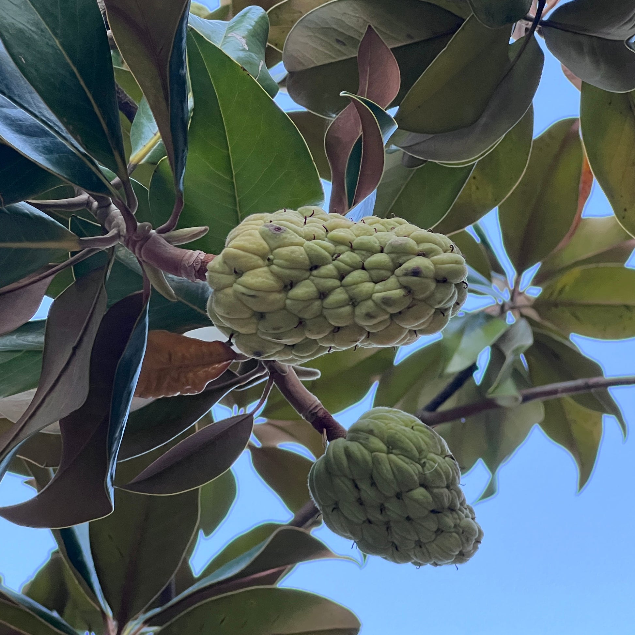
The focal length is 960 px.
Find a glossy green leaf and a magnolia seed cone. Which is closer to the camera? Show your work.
Glossy green leaf: at (237, 151), depth ~ 45.0 cm
Magnolia seed cone: at (331, 283), depth ~ 37.3 cm
Depths: 37.3 < 45.0
Closer: magnolia seed cone
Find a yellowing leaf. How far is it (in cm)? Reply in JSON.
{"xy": [180, 365], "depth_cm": 44.9}
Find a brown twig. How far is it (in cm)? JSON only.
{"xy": [304, 400], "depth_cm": 48.4}
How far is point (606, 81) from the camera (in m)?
0.493
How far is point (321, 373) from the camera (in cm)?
63.5
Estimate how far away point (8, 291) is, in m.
0.434
